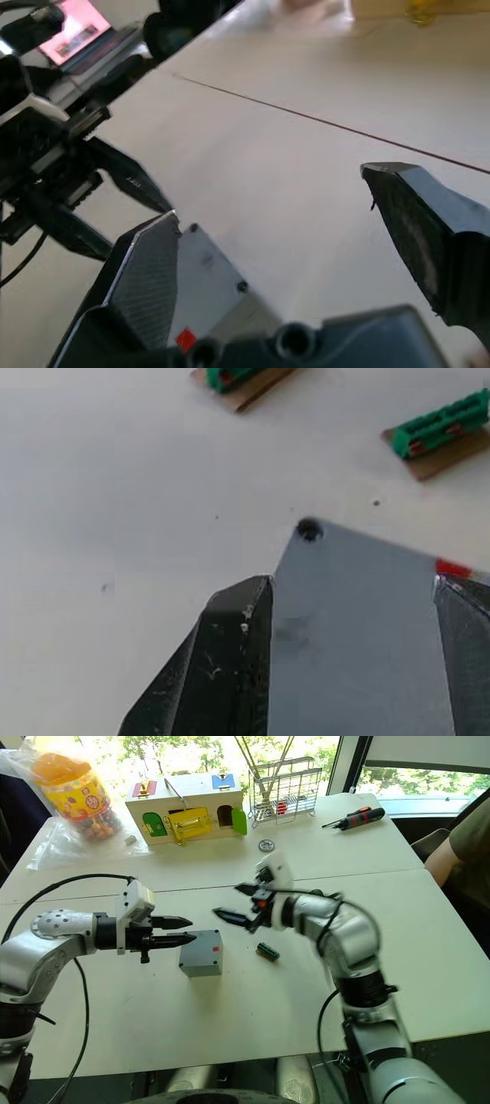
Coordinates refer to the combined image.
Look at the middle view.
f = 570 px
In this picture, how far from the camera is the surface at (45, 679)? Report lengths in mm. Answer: That's 190 mm.
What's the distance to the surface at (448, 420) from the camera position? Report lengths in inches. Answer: Roughly 8.9 in.
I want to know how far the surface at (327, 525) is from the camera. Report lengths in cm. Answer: About 15.6 cm from the camera.
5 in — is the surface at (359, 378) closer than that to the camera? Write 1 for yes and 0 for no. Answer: 0
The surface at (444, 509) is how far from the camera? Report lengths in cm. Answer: 22.3 cm from the camera.
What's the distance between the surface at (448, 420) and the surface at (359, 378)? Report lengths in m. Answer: Roughly 0.055 m in a straight line.
